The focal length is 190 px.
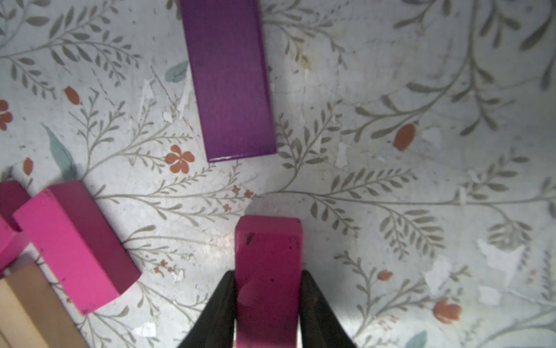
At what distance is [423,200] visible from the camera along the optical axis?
0.278 ft

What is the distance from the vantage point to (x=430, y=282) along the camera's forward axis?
0.09 meters

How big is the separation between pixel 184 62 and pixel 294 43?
1.94 inches

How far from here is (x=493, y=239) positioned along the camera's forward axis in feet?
0.28

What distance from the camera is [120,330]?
0.12 meters

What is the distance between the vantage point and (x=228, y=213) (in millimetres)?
97

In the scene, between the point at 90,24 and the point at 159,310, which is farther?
the point at 159,310

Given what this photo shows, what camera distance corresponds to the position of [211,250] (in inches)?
4.01

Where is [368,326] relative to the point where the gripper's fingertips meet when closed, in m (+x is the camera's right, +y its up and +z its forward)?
(0.049, -0.023, 0.003)

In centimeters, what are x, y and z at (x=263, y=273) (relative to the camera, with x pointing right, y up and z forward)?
(-0.3, -4.0, 8.2)

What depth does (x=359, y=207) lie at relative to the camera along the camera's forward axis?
0.09m

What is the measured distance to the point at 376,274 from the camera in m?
0.09

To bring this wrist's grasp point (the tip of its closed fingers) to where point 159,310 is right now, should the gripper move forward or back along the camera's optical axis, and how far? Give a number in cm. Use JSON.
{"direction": "forward", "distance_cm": 1.8}

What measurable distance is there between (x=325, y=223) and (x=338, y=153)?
0.101 feet

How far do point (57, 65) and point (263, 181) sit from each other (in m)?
0.12

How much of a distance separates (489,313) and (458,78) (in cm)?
9.9

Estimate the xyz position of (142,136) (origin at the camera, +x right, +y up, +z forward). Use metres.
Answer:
(-0.063, 0.016, 0.097)

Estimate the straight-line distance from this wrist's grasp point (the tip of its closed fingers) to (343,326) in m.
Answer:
0.04

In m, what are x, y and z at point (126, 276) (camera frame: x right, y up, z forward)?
(-0.076, -0.053, 0.104)

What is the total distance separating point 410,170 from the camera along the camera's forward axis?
8.3 centimetres

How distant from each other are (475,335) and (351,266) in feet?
0.21

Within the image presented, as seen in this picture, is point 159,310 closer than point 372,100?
No

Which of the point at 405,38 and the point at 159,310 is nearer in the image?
the point at 405,38

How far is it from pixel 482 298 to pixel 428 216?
44mm

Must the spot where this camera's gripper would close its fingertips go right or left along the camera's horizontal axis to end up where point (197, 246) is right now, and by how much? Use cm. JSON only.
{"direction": "left", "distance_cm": 3.9}
